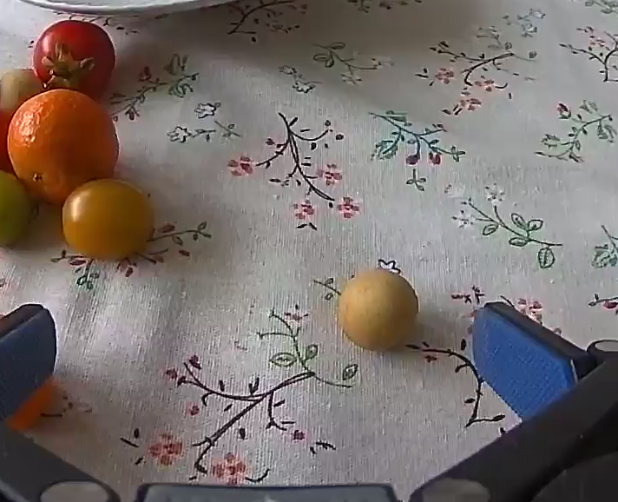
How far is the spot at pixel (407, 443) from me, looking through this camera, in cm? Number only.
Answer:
19.3
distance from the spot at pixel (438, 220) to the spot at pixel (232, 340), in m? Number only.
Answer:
0.093
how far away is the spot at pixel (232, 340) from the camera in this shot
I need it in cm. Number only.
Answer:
21.1
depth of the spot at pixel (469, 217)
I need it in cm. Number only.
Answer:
24.9
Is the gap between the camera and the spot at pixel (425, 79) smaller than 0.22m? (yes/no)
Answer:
no
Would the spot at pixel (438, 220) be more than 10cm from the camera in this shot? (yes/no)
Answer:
yes
